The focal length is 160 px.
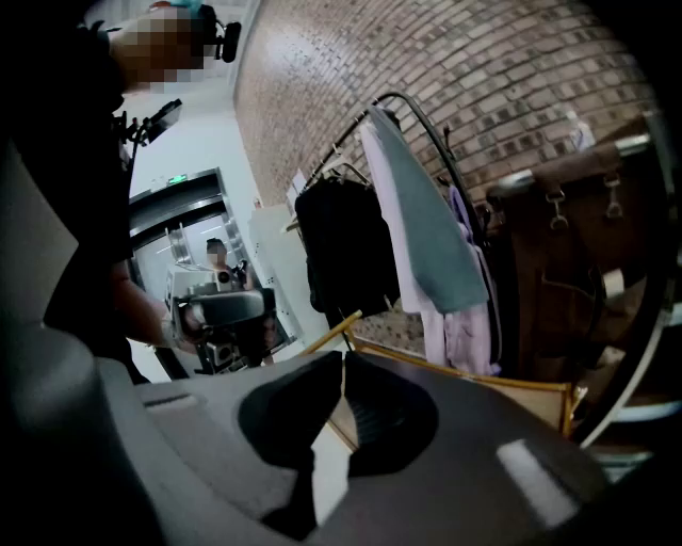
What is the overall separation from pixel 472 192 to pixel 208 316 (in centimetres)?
83.3

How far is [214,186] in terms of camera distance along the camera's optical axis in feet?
6.738

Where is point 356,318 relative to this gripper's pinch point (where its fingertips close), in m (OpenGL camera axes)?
(0.057, -0.127, -0.516)

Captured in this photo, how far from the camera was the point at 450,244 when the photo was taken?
272mm

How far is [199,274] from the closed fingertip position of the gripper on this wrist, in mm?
212

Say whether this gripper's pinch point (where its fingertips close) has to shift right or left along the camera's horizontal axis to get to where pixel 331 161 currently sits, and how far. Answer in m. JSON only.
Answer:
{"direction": "left", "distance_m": 0.051}

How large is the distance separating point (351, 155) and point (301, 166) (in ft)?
2.113

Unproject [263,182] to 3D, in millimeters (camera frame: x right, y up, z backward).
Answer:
(-1188, 1337, -2074)

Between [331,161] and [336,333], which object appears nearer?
[336,333]

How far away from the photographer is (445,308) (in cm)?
30.6

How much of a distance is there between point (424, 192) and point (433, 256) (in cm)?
12.7

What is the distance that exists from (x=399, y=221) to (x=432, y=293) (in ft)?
0.579

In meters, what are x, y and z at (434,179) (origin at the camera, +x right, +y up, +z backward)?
(0.396, 0.408, -0.595)

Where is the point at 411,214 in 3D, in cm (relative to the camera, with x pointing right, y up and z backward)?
(14.0, 11.9, -30.6)

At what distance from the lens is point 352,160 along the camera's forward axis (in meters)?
0.866

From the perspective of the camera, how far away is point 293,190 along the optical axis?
1521mm

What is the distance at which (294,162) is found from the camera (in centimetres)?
131.5

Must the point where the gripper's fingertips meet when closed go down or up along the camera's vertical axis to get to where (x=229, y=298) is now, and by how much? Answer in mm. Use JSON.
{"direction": "up", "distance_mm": 28}

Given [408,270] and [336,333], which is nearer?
[408,270]

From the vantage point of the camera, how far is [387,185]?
0.337 meters

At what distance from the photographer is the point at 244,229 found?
7.465 feet

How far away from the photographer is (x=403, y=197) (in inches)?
12.10

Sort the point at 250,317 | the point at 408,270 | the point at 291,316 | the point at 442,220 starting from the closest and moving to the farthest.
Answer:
1. the point at 250,317
2. the point at 442,220
3. the point at 408,270
4. the point at 291,316

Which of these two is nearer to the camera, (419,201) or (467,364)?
(419,201)

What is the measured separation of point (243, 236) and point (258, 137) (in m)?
1.472

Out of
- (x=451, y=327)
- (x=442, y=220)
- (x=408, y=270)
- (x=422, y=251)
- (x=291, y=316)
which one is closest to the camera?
(x=442, y=220)

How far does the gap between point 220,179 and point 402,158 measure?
121.04 inches
